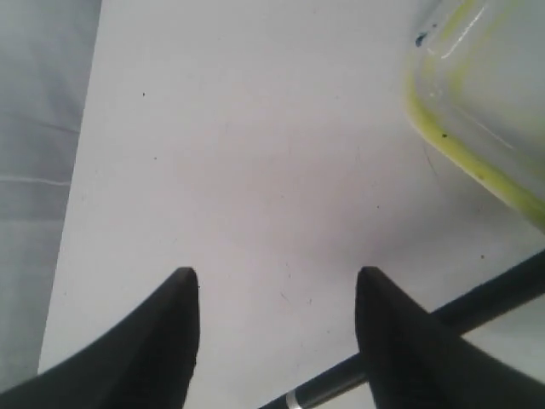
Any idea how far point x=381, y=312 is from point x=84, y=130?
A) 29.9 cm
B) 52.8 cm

A

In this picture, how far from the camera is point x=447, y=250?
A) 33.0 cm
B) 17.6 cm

B

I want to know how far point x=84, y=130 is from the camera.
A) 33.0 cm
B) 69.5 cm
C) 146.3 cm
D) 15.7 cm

A

